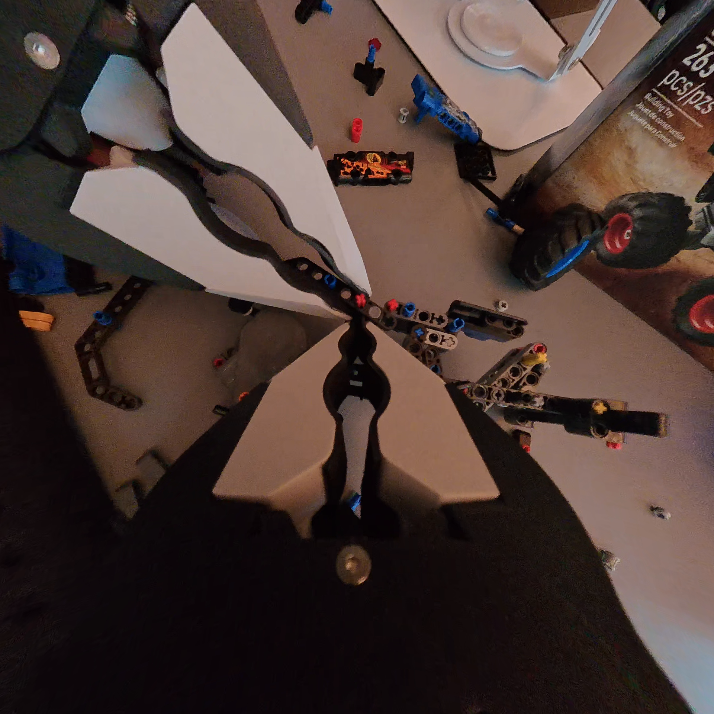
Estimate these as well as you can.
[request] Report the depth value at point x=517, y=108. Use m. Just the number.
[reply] 0.269
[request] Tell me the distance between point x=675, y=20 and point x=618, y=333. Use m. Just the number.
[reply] 0.177
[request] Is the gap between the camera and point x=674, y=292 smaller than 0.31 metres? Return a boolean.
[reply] true
